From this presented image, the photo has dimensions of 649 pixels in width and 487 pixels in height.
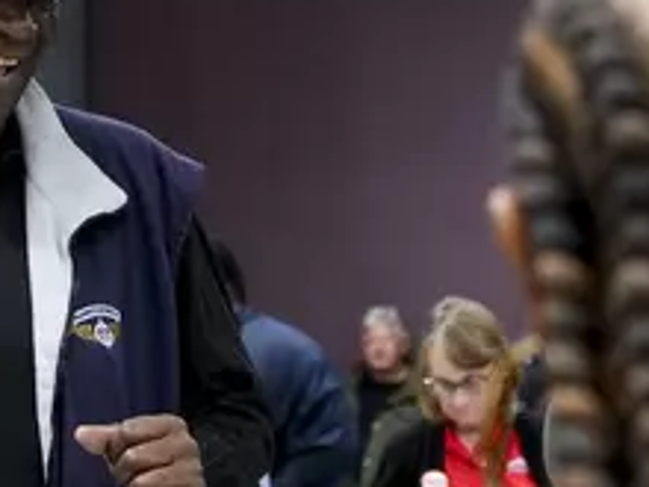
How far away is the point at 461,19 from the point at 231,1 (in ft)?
3.01

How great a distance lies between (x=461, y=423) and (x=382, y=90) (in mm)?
2561

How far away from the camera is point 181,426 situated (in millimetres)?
2051

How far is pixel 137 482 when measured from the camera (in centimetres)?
199

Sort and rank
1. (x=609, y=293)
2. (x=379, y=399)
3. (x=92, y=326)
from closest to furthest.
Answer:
1. (x=609, y=293)
2. (x=92, y=326)
3. (x=379, y=399)

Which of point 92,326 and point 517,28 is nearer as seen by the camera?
point 517,28

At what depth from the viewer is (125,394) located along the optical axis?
6.88 feet

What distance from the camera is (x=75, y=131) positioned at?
2206 mm

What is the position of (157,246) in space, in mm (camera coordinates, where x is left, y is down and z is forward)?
(186, 3, 2174)

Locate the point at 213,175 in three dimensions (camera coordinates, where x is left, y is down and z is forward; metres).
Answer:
(0.42, -0.26, 7.34)

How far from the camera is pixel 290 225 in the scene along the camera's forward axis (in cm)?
718

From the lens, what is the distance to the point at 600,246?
78cm

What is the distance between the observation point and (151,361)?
84.9 inches

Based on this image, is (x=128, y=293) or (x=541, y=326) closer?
(x=541, y=326)

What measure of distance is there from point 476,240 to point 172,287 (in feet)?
15.3

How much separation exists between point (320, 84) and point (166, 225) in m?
4.98

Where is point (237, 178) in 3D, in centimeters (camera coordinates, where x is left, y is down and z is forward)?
(33, -24, 731)

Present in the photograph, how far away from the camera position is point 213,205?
7.36 m

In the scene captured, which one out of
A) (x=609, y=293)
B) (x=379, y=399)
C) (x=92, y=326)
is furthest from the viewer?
(x=379, y=399)

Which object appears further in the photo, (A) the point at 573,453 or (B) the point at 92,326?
(B) the point at 92,326

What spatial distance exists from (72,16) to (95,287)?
5605mm

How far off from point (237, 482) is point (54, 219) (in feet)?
1.18

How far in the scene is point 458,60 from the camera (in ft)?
22.7
